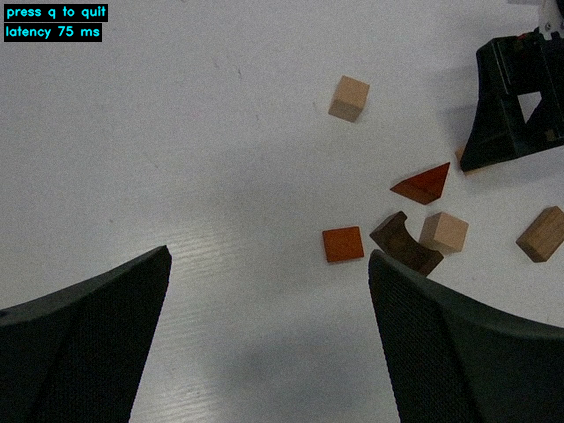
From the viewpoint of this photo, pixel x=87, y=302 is 8.9 cm away.
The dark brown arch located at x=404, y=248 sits 33.6 cm from the camera.
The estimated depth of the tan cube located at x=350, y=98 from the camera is 34.4 cm.
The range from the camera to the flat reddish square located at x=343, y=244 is 32.2 cm.
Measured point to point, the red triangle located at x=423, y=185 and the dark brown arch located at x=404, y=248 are 6.4 cm apart.
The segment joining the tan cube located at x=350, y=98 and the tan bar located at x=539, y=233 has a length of 24.3 cm.
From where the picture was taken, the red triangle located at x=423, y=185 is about 33.3 cm away.
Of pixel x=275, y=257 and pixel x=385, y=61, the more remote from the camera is pixel x=385, y=61.
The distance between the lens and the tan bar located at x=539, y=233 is 35.6 cm.
